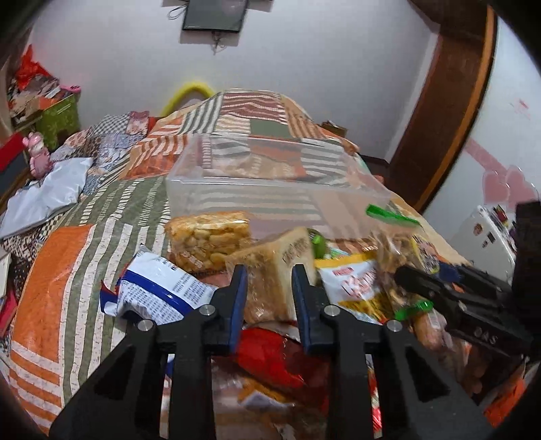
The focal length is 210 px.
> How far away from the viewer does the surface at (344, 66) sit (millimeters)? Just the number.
1313
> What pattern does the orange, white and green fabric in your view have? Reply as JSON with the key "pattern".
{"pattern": "striped"}
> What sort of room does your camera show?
A bedroom
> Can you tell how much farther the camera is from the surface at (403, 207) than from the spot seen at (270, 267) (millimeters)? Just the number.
278
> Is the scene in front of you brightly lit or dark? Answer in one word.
Bright
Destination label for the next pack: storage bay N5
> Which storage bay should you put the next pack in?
Bay N5
